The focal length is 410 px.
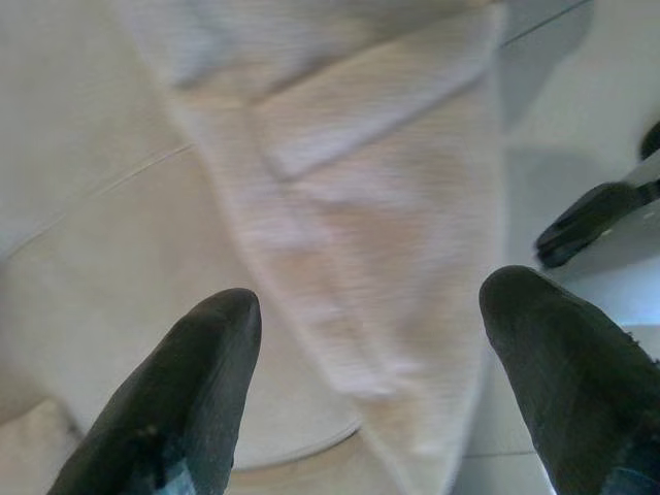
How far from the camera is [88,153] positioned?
0.344 metres

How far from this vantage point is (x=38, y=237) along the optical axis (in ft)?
1.337

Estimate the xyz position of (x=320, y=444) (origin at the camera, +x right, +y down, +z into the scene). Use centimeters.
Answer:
(-0.8, 17.5, 38.4)

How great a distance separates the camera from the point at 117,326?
40.6 centimetres

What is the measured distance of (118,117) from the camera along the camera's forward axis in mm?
318

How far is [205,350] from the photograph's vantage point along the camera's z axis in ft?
0.233

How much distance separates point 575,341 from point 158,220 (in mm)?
325

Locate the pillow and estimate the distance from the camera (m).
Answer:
(29, 454), 0.447 m

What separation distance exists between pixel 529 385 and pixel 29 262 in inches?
19.29

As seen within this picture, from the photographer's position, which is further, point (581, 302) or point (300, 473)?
point (300, 473)

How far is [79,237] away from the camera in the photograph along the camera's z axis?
383 mm

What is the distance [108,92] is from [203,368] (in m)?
0.320

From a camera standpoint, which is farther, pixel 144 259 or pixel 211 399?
pixel 144 259

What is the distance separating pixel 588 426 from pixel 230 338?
0.199 feet

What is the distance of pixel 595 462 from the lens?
0.063 meters

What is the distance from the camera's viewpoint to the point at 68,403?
475 millimetres

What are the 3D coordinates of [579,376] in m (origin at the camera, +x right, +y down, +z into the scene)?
(0.040, 0.020, 0.067)

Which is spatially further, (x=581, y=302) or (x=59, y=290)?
(x=59, y=290)
